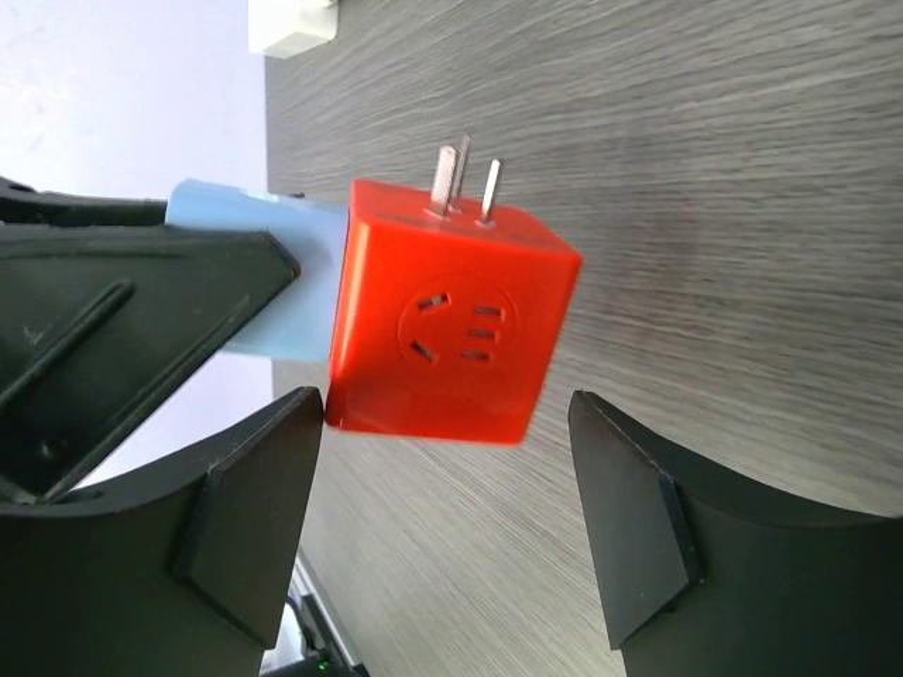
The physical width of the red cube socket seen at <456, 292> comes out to 2.2 inches.
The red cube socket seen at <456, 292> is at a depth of 5.2 inches.
